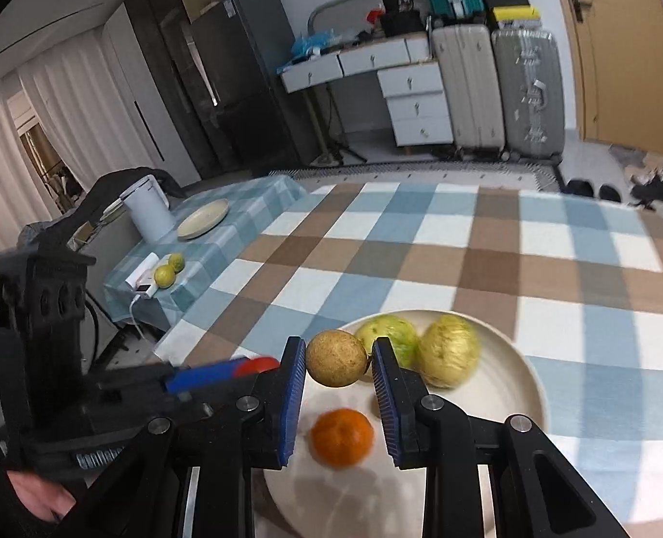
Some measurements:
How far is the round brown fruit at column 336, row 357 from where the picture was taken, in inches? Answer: roughly 4.7 in
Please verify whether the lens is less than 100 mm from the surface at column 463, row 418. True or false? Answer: true
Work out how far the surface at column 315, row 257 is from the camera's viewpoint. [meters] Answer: roughly 0.390 m
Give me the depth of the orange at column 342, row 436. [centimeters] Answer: roughly 16.6 cm
